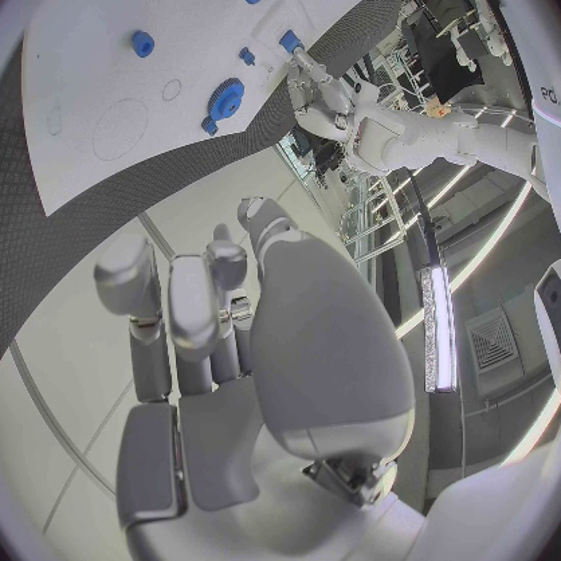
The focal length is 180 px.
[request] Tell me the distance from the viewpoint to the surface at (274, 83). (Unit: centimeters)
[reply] 27.0 cm
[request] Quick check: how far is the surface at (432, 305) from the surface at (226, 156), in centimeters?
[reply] 75.9 cm
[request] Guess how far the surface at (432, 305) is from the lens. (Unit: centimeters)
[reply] 49.7 cm
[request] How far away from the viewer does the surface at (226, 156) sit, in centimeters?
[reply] 42.9 cm
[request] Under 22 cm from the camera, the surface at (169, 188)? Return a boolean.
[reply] false
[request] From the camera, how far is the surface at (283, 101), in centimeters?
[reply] 37.9 cm
